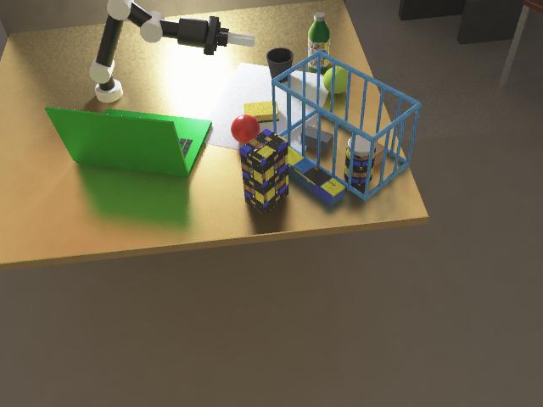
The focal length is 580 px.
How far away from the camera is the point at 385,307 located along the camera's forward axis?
2021mm

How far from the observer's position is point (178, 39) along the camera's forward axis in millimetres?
1519

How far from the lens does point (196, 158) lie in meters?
1.49

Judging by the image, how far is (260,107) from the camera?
5.227 ft

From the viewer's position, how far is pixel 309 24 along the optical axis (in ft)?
6.29

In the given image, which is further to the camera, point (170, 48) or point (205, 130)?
point (170, 48)

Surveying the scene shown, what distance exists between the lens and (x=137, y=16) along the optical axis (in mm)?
1487

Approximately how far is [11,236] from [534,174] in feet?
6.63

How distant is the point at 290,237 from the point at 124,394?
0.89 m

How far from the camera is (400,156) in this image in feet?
4.80

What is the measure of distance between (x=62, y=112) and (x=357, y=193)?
28.50 inches

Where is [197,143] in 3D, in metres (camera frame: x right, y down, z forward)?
(-0.197, -0.159, 1.526)

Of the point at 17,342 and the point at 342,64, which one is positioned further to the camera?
the point at 17,342

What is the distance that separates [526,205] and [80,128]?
1744 mm

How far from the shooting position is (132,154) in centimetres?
142.2

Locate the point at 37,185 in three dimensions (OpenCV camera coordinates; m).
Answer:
(-0.601, -0.047, 1.462)
